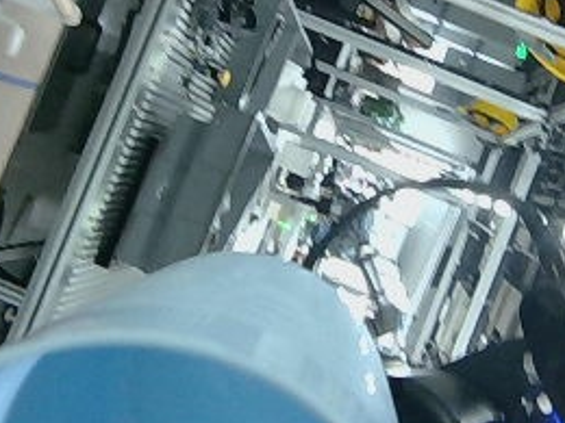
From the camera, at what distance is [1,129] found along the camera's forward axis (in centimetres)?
135.9

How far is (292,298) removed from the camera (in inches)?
7.67

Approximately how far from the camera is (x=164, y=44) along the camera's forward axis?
2078 mm

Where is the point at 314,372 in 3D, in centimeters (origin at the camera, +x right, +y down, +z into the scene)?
(0.5, 2.3, 14.8)

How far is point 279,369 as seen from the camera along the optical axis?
13.9 cm

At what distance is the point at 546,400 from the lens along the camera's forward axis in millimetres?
358

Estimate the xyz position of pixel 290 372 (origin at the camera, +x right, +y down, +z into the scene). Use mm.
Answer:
(1, 22, 140)

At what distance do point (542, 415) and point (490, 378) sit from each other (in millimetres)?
29

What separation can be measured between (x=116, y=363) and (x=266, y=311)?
64 mm

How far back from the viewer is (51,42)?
1.40 m

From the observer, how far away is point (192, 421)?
0.760 feet

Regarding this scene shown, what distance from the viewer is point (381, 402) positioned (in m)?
0.17

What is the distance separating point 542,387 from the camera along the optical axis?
1.177 ft

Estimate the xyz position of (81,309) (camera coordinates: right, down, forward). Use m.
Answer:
(-0.031, 0.015, 0.159)
